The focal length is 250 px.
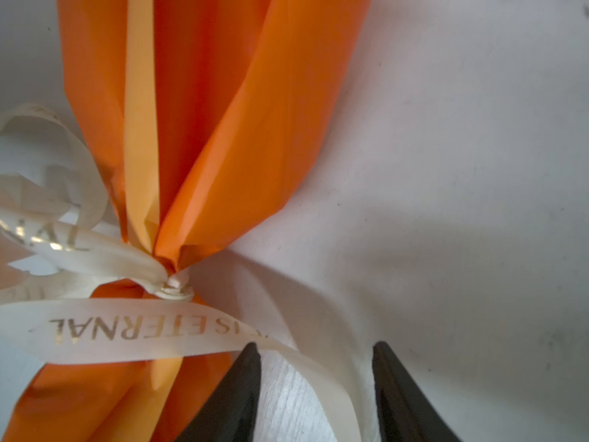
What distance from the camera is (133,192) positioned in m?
0.113

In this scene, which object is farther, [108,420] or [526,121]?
[526,121]

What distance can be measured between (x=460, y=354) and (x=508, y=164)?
0.366 ft

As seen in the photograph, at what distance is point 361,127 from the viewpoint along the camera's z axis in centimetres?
16.1

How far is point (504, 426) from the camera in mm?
127

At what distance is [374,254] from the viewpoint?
0.489ft

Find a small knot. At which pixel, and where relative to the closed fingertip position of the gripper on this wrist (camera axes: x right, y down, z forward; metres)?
(177,289), offset (-0.065, -0.016, 0.035)

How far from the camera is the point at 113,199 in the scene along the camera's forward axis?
128 millimetres

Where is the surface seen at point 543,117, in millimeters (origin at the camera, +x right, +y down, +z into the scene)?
(160, -62, 142)

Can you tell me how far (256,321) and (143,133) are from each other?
0.111 metres

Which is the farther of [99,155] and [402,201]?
[402,201]

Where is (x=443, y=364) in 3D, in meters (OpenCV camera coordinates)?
(0.085, 0.077, 0.135)

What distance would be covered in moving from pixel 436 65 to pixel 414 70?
0.015m

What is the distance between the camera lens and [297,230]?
159 millimetres

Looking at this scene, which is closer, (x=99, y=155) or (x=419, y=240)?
(x=99, y=155)

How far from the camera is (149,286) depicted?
12.6 centimetres

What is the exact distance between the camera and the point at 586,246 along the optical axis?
129mm

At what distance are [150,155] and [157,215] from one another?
2.5 cm
